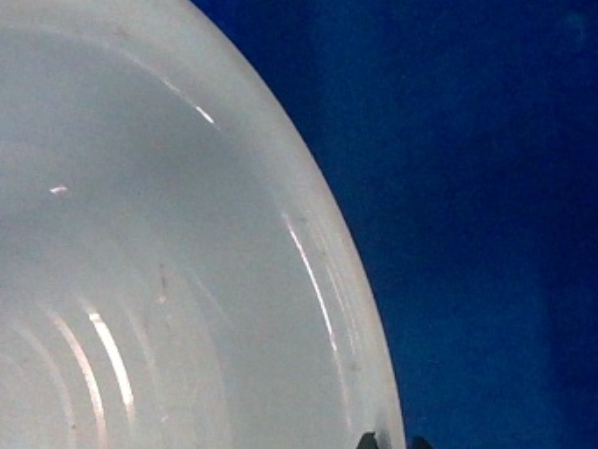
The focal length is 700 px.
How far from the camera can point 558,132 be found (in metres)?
0.328

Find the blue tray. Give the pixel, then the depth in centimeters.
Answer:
(597,248), 30.2 centimeters

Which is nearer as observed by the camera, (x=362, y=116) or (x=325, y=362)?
(x=325, y=362)

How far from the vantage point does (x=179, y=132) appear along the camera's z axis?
11.2cm

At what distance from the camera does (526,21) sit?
356 millimetres

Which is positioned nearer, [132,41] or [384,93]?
[132,41]

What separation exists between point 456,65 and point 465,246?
0.099m

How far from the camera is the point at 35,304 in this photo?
13.0 centimetres

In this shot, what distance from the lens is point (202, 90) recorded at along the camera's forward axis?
10.8 centimetres

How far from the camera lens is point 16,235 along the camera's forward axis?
0.130 m

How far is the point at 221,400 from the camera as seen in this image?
0.371ft

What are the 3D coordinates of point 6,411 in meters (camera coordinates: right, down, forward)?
(-0.055, 0.035, 0.132)

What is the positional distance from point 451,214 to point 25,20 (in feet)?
0.853

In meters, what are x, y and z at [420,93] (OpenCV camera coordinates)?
(0.065, -0.070, 0.384)

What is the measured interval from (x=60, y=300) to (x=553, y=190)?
25.4 centimetres

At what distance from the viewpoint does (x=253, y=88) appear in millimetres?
100

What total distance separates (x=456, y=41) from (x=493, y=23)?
2.1cm

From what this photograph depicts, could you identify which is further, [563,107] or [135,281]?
[563,107]
